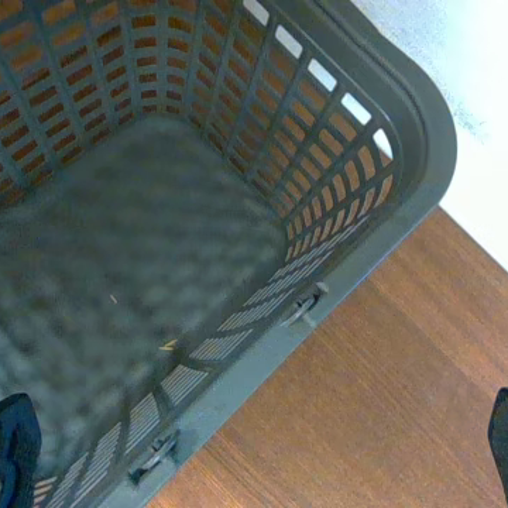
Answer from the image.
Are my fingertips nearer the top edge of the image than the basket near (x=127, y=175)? No.
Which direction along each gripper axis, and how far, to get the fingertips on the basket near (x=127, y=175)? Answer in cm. left: 15.2, down: 6.8, forward: 40.8
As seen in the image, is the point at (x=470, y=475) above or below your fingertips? Below.
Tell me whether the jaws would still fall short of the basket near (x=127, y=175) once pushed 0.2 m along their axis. Yes.
